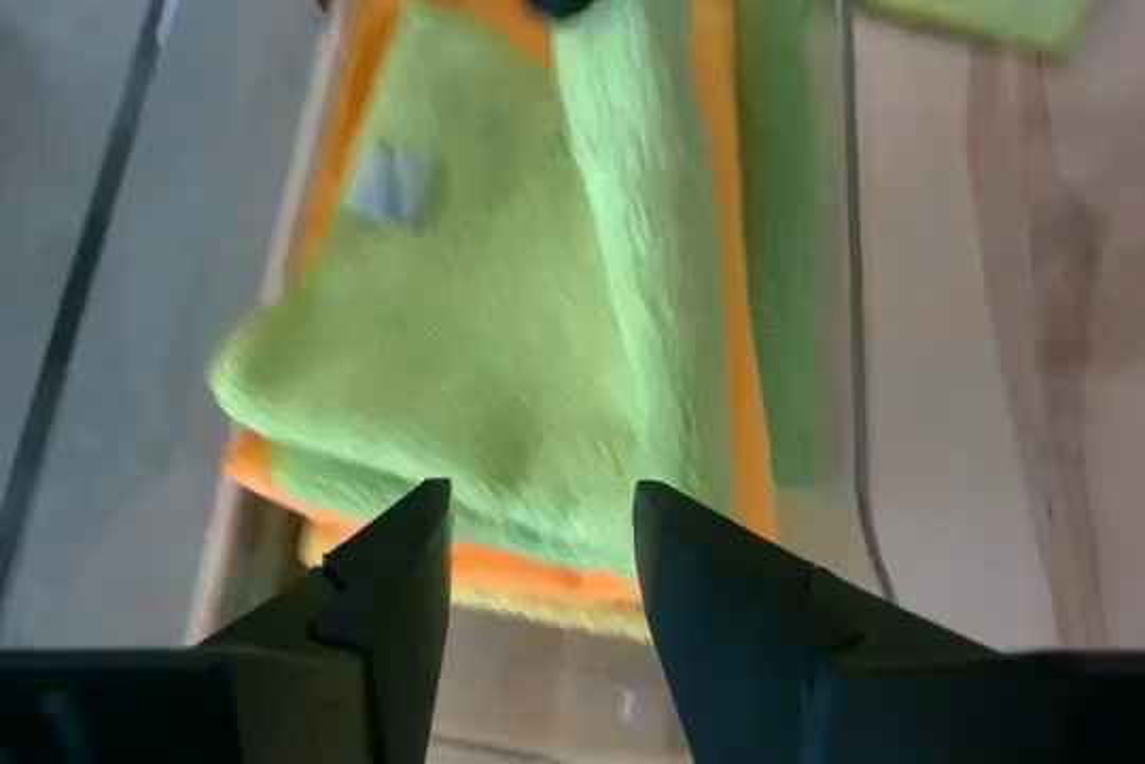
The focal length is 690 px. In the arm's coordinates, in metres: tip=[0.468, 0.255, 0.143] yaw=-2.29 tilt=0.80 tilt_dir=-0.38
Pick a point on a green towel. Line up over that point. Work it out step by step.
Green towel: at (490, 349)
Where the gripper would land: (585, 543)
Gap right in the image ≈ -0.023 m
Gap up in the image ≈ 0.053 m
Image right, in the arm's axes = (cos(yaw), sin(yaw)) = (cos(-2.29), sin(-2.29)) = (-0.659, -0.752)
Image up, in the arm's axes = (-sin(yaw), cos(yaw)) = (0.752, -0.659)
Move = gap right × image right + gap up × image up = -0.023 × (-0.659, -0.752) + 0.053 × (0.752, -0.659) = (0.055, -0.018) m
New position = tip + move = (0.468, 0.255) + (0.055, -0.018) = (0.523, 0.237) m
Length of the move = √(0.055² + (-0.018)²) = 0.058 m
Lined up before moving (within 0.02 m)? 0.058 ≥ 0.02, so no
